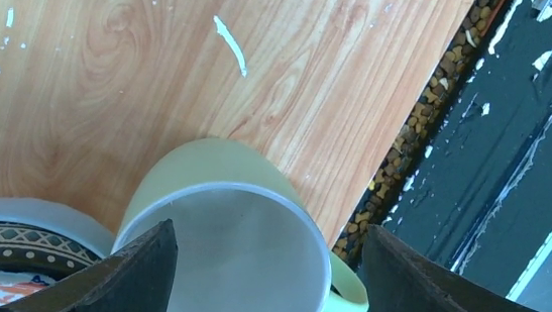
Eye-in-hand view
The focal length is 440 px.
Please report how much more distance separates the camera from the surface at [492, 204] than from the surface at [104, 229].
8.3 centimeters.
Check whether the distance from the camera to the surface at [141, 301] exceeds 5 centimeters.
Yes.
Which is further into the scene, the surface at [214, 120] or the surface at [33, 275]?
The surface at [214, 120].
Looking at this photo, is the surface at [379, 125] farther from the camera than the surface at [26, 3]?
Yes.
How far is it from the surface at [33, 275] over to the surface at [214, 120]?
12.0 centimeters.
